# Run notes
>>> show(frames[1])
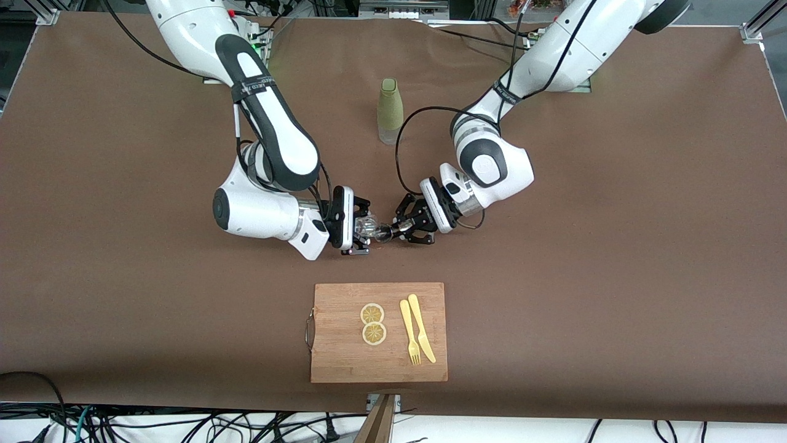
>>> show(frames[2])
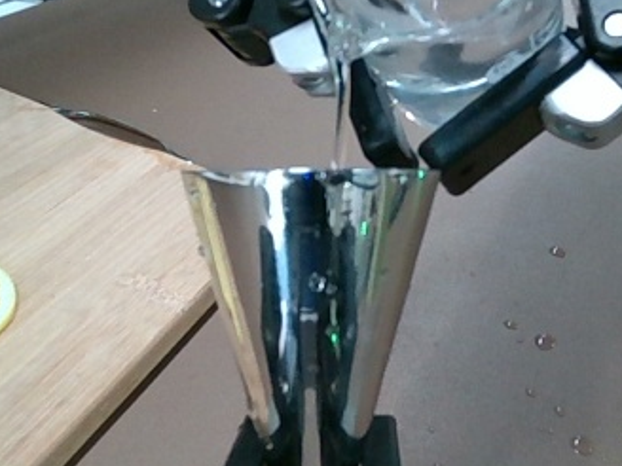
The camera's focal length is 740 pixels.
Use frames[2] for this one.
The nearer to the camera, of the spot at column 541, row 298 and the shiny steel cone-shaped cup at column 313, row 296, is the shiny steel cone-shaped cup at column 313, row 296.
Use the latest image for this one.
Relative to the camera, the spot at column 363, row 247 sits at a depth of 11.7 cm.
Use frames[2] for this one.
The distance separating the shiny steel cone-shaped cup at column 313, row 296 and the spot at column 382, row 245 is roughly 1.4 cm.
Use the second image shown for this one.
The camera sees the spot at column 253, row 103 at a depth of 51.1 cm.
